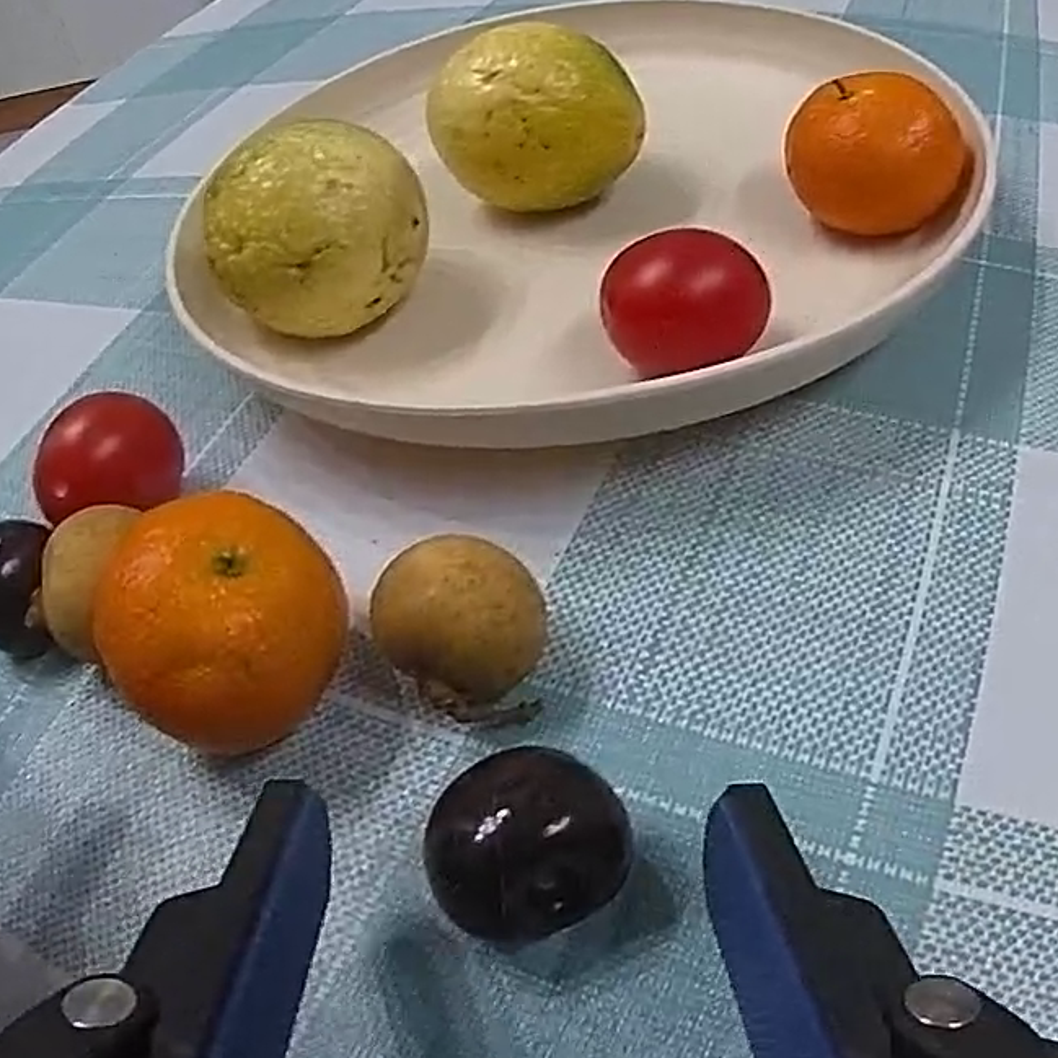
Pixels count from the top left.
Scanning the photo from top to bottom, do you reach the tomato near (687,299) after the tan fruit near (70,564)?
no
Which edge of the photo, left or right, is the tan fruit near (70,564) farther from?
right
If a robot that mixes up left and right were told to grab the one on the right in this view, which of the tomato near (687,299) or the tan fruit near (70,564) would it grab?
the tan fruit
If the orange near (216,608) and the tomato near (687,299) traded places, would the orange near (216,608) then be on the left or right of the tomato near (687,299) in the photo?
right
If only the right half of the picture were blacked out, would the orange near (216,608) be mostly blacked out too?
no
